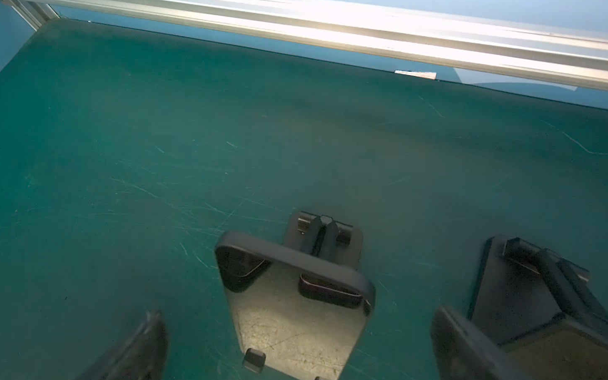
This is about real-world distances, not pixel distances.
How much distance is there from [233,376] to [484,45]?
0.338 meters

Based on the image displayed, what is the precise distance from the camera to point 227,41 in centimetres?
38.1

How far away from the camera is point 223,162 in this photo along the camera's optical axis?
0.311m

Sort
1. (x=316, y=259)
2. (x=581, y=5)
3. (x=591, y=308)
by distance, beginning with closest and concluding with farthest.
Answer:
(x=316, y=259)
(x=591, y=308)
(x=581, y=5)

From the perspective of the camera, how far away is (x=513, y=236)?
0.267 metres

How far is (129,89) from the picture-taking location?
0.361 metres

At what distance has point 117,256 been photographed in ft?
0.897

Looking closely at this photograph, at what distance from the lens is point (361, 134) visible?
0.318 meters

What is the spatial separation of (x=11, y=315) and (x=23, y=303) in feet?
0.040

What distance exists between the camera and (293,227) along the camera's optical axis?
0.276 m

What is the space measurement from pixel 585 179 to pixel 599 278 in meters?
0.089

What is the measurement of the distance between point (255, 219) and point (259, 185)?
1.39 inches

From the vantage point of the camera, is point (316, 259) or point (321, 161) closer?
point (316, 259)

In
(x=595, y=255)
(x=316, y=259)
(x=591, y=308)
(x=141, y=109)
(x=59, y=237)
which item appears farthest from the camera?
(x=141, y=109)

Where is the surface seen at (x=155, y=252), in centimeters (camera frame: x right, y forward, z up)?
(-14.7, 27.4, -5.8)

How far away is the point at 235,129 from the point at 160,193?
0.107 metres

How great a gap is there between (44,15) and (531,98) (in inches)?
27.61

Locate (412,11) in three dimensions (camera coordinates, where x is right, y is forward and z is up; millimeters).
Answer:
(102, 263, 158)

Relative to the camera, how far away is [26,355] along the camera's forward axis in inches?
9.54

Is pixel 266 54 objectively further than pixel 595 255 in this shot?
Yes

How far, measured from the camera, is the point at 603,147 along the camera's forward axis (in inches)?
11.72

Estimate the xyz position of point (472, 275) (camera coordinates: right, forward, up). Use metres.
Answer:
(0.145, 0.255, -0.068)

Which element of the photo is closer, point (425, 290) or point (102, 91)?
point (425, 290)
